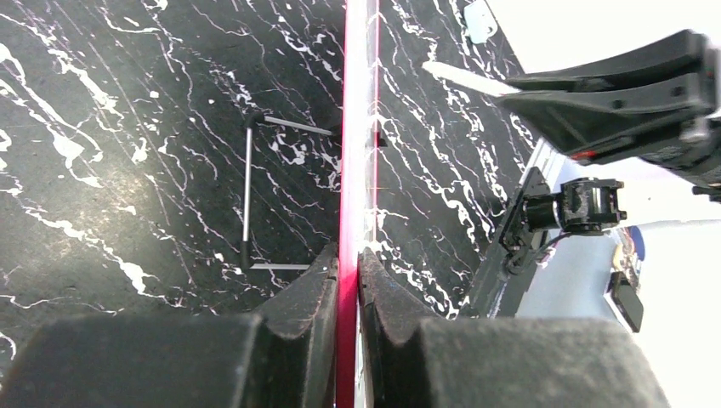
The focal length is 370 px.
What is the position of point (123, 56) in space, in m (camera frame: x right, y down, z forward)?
(-0.194, -0.127, 0.306)

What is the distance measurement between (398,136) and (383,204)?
99 millimetres

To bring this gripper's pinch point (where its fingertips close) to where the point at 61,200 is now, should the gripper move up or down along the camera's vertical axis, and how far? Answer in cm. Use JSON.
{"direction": "up", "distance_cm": 2.3}

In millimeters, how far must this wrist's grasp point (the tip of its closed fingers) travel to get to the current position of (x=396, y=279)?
324

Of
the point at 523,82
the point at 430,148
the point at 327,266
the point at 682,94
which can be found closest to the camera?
the point at 327,266

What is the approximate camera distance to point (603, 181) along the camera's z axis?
0.54 m

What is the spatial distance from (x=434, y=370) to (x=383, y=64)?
50.4 cm

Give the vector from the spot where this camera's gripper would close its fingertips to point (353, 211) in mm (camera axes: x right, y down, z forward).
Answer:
(2, -17, -30)

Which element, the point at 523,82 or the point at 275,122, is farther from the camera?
the point at 275,122

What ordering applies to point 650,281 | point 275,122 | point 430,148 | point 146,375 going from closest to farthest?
point 146,375, point 275,122, point 430,148, point 650,281

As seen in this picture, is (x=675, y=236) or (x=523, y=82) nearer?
(x=523, y=82)

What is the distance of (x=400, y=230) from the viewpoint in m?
0.47

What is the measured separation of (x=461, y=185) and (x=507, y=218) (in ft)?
0.42

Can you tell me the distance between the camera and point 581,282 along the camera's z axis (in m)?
0.77

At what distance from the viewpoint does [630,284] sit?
88.5 centimetres

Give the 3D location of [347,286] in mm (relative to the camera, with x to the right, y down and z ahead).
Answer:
(-2, 24, 114)

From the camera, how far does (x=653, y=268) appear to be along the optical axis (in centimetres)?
97.7

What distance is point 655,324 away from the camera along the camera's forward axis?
91.5cm

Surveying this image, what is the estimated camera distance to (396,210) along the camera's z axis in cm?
47.4

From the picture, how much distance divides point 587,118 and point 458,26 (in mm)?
405

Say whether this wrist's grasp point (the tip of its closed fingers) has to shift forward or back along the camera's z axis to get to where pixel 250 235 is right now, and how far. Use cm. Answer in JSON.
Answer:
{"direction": "forward", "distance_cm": 20.4}

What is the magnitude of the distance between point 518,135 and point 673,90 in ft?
1.51

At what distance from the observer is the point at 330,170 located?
0.42m

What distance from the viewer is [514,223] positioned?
0.63 m

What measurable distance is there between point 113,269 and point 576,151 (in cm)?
38.8

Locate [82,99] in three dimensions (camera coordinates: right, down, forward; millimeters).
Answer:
(-213, -85, 285)
